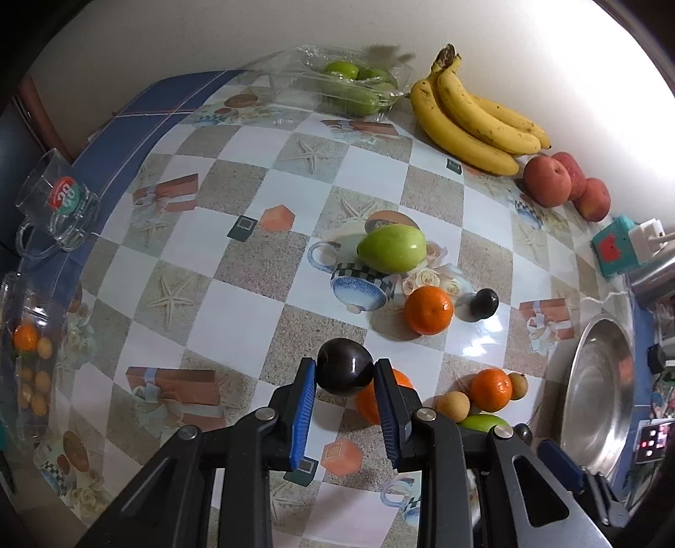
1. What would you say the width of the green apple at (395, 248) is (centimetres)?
3.8 centimetres
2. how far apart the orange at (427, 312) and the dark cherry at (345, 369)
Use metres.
0.090 metres
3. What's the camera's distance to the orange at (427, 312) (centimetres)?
17.7 centimetres
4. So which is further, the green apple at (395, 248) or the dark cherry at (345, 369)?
the green apple
